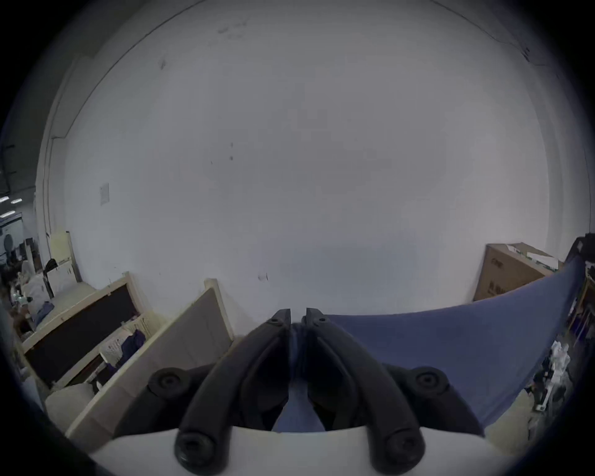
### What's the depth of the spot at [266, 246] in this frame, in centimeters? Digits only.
75.4

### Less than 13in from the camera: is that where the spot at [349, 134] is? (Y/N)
N

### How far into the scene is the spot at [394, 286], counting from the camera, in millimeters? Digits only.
729

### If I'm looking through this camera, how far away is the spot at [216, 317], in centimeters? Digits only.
77.4

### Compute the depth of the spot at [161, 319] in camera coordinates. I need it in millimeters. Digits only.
1027

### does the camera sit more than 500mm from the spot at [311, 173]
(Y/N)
Y

